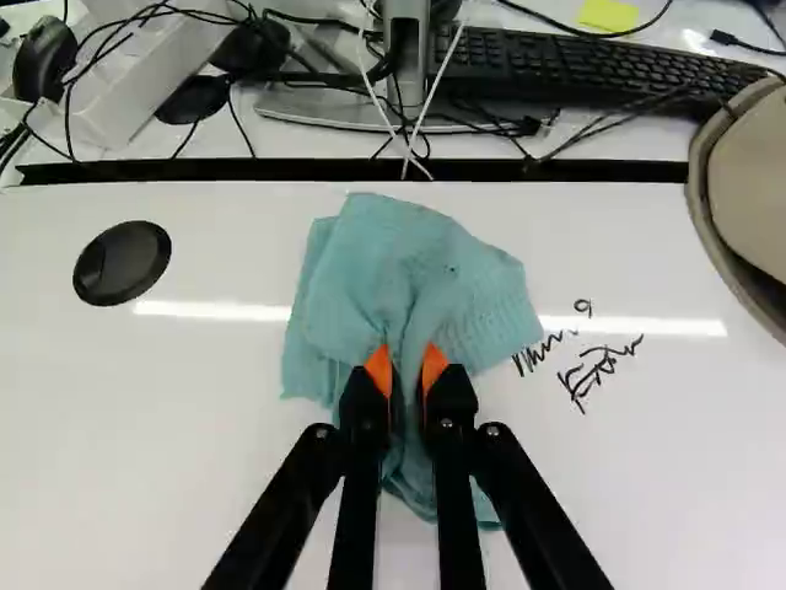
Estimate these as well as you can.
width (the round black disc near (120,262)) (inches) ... 4
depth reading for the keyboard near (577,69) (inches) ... 12
